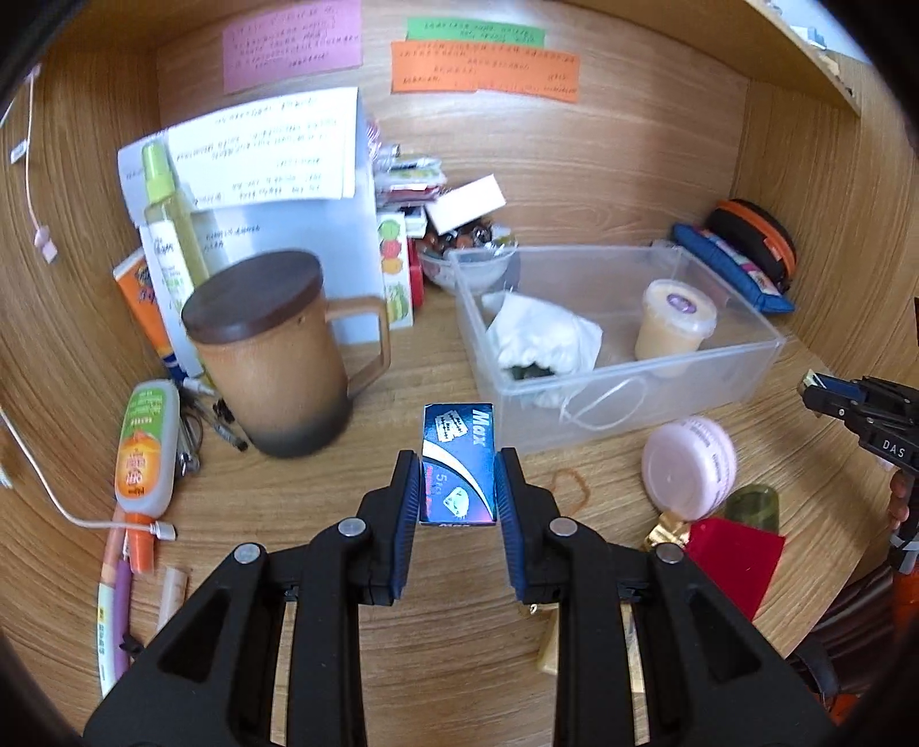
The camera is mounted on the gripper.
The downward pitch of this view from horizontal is 44 deg.
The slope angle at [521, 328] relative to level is 14 deg.
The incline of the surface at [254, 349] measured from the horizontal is 85 deg.
